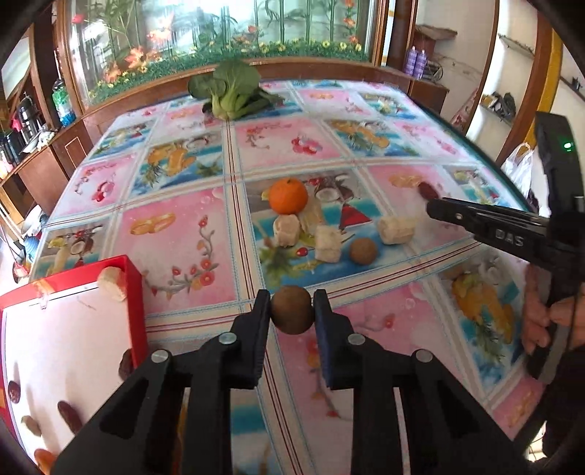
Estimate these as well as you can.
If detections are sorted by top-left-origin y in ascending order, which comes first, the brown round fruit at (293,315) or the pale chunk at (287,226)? the pale chunk
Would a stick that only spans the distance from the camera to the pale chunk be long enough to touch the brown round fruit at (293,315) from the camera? yes
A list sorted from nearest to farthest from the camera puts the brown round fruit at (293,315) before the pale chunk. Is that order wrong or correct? correct
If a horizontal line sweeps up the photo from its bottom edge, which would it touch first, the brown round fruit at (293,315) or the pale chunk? the brown round fruit
